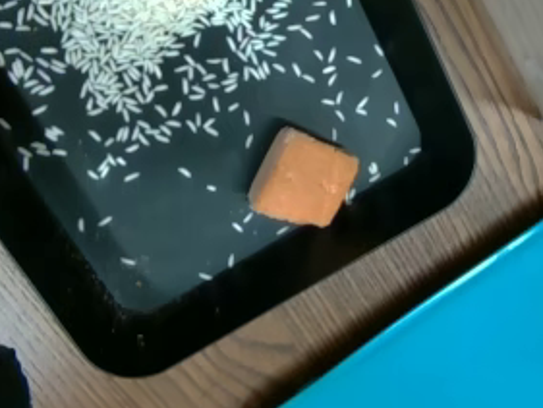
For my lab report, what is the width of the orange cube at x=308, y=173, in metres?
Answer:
0.040 metres
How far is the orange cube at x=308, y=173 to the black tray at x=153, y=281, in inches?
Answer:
3.6 inches
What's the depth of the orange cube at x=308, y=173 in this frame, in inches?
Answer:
10.8 inches
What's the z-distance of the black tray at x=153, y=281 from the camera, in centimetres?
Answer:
29.3 centimetres
